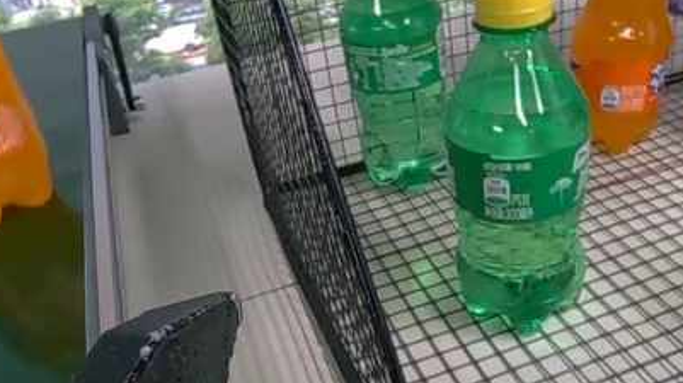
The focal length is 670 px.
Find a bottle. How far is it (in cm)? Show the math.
Location: (516, 113)
Opposite edges: (448, 149), (588, 149)
Apparent size = 588 - 448 = 140 px
Actual size ~ 5.6 cm
Distance = focal length * actual size / apparent size = 670 * 5.6 / 140 = 26.8 cm
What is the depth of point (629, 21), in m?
0.39
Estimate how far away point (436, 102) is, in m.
0.40
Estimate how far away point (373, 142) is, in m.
0.42
